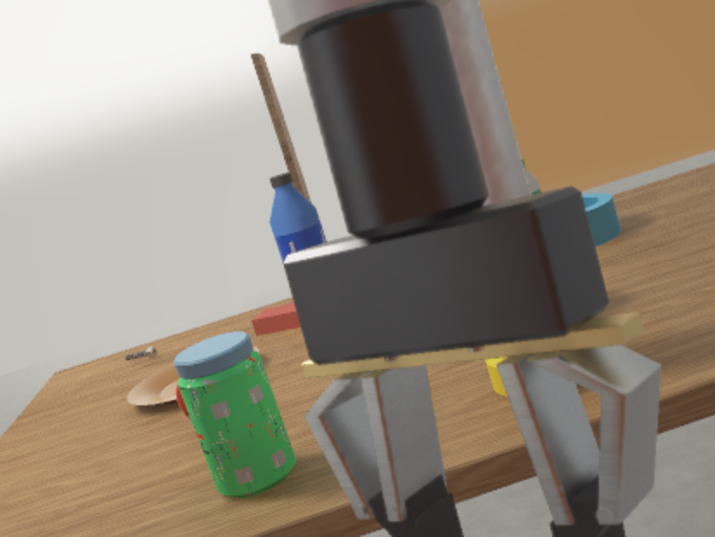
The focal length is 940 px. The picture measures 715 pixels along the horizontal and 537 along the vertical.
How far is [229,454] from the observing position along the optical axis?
0.776 m

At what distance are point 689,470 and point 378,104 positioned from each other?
87.16 inches

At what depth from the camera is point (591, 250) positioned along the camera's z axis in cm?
27.5

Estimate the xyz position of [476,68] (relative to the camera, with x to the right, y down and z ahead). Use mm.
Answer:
(99, -167, 769)

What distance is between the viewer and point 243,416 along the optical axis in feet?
2.529

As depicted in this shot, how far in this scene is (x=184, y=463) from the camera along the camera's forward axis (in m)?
0.912

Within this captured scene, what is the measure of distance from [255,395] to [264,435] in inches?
1.33

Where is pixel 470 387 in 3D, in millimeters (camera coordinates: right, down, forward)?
(104, 109, 863)

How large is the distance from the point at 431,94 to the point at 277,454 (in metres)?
0.558

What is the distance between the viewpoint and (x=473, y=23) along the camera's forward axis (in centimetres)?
77.0

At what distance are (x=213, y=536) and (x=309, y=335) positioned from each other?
46.6cm

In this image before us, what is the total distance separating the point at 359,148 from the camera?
0.916 ft

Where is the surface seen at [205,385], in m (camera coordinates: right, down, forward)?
(-0.120, 0.092, 0.763)

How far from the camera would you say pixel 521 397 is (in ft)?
0.900

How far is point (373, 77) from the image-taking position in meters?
0.274

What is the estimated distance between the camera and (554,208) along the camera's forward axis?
10.36 inches
